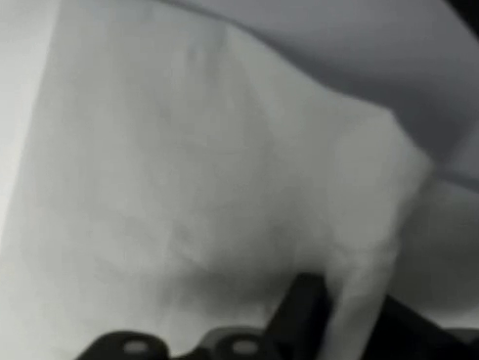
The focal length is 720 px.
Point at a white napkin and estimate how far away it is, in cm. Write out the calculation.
Position in the image: (214, 177)
Endpoints: (11, 203), (381, 297)
Size in pixels = √((381 - 11)² + (297 - 203)²) = 382 px
Actual size ≈ 8.4 cm
Depth = focal length · actual size / size in pixels = 720 · 8.4 / 382 = 15.8 cm
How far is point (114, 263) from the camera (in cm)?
16.4
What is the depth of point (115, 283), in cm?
16.6
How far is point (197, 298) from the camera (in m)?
0.166
